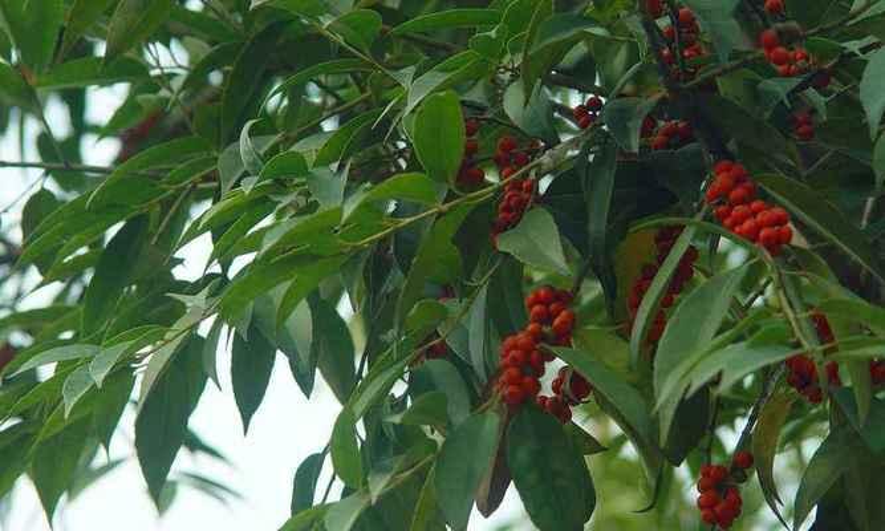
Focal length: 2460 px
Of the light green leaf located at (536, 242) and the dark green leaf located at (169, 414), which lies nearer to the camera? Use a full sentence.
Answer: Comparing how far the light green leaf located at (536, 242) and the dark green leaf located at (169, 414) are from the camera, the nearer is the light green leaf.
Compute the depth of the green leaf located at (693, 332) in camera coordinates. Round it. Use a full sentence.
Answer: The distance between the lens and the green leaf located at (693, 332) is 1.1 metres.
Along the viewing direction, how far away is the berry bunch on stem located at (530, 343)? Round it. Use a full sentence.
Answer: The distance from the camera to the berry bunch on stem located at (530, 343) is 1.2 metres.
Find the depth of the point at (122, 206). Round it. Tell me briefly.
Answer: The point at (122, 206) sits 1.5 metres from the camera.
Calculate the distance from the dark green leaf located at (169, 414) to the green leaf located at (693, 332). Round it. Use a full sentence.
Answer: The green leaf located at (693, 332) lies at a distance from the dark green leaf located at (169, 414) of about 0.4 metres.
